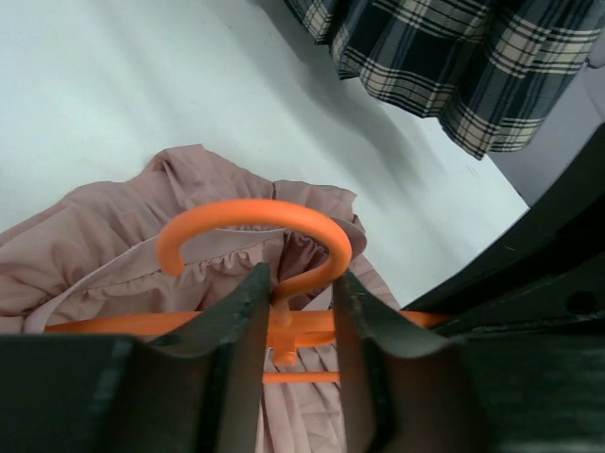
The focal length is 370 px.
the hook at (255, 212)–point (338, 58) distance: 0.366 meters
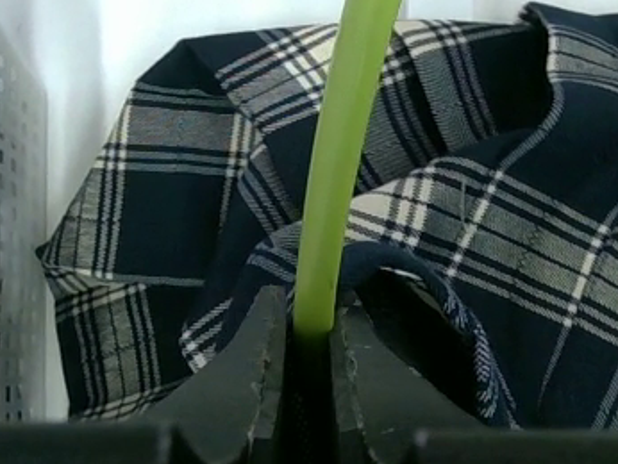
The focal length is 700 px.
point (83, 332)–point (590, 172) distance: 0.217 meters
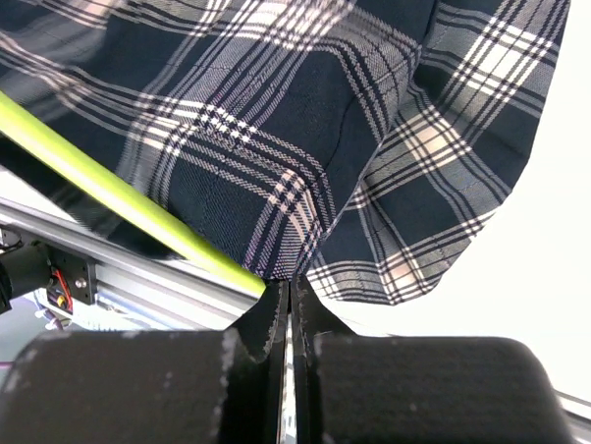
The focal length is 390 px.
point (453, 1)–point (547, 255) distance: 0.175 meters
